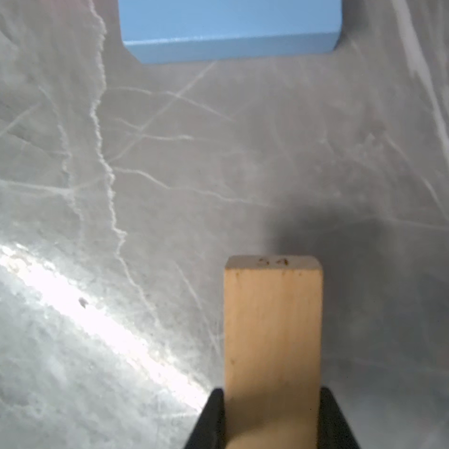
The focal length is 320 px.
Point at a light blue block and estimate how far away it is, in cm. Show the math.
Position in the image: (205, 2)
Edge pixels: (119, 5), (341, 5)
Span in the image = 341 - 119 = 222 px
Actual span ≈ 6.0 cm
Depth = focal length * actual span / span in the image = 320 * 6.0 / 222 = 8.6 cm
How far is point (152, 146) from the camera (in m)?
0.105
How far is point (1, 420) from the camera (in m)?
0.117
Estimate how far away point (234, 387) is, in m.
0.079
